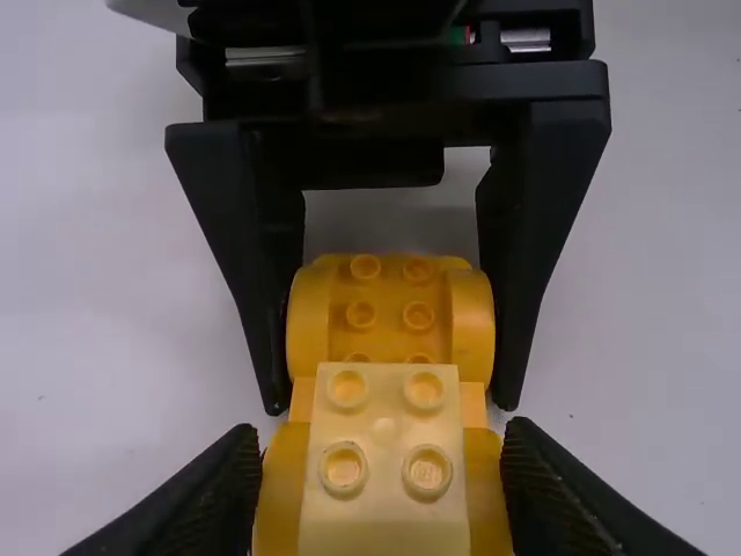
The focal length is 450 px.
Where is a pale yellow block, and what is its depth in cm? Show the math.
Position in the image: (384, 487)
Edges: (307, 459), (463, 459)
Size in the image = 463 - 307 = 156 px
Actual size: about 3.1 cm
Distance from the camera = focal length * actual size / size in the image = 450 * 3.1 / 156 = 8.9 cm
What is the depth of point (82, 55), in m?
0.25
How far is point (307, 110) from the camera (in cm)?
10.5
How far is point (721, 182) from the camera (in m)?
0.19
